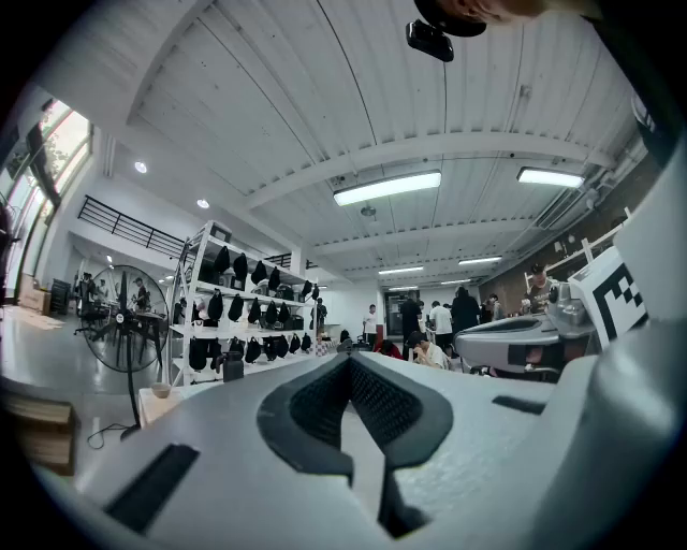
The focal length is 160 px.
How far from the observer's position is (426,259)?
4.45 m

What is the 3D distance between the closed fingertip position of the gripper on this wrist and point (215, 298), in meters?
1.60

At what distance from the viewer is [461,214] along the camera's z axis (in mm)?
2461

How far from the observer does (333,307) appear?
5.97 meters

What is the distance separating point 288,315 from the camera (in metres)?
2.02

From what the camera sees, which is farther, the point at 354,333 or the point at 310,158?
the point at 354,333

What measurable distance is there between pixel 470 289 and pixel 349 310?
4669 mm

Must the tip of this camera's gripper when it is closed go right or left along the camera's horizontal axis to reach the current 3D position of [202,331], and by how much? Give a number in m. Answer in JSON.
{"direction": "left", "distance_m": 1.257}

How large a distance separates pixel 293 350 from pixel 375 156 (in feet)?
8.46

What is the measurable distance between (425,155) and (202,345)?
8.697ft

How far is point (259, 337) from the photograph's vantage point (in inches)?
64.28

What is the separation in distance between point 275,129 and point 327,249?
8.843ft

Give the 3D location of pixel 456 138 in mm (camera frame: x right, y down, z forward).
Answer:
(1123, -1356, 1149)

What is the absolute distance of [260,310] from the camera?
159.5 cm

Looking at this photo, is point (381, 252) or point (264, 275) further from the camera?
point (381, 252)

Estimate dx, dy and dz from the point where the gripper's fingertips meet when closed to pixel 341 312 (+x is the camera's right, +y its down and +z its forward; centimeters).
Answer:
(-12.8, 140.7, 573.0)

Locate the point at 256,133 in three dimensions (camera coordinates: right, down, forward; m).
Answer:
(-0.920, -1.434, 1.235)

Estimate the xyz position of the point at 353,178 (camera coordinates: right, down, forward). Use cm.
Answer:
(11.0, -121.0, 191.6)

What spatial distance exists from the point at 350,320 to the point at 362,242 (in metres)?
3.32

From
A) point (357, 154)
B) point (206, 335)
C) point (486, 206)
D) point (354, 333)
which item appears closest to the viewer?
point (206, 335)

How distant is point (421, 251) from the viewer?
4.00m

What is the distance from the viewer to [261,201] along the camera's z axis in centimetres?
200.8

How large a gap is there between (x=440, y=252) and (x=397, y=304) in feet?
8.31

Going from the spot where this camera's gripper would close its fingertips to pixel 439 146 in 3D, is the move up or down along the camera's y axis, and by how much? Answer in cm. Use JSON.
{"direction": "up", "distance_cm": 129.0}

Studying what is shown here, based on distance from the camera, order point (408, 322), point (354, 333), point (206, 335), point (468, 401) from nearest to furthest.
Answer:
point (468, 401)
point (206, 335)
point (408, 322)
point (354, 333)

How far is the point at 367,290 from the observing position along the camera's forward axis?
18.505 feet
